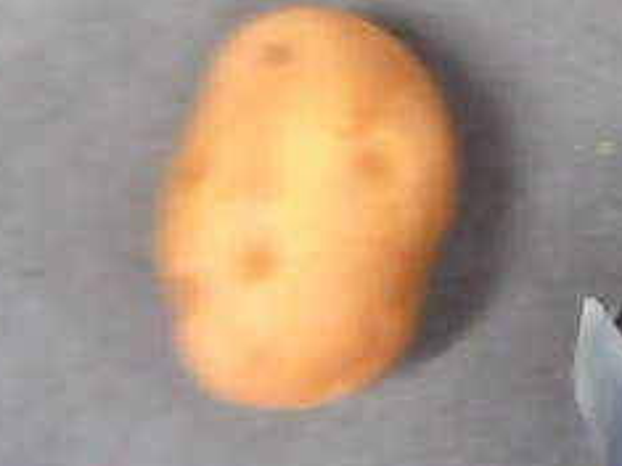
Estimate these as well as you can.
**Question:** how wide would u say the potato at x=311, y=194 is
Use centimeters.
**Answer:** ~6.2 centimeters

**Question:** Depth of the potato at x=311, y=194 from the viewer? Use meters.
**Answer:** ~0.251 meters

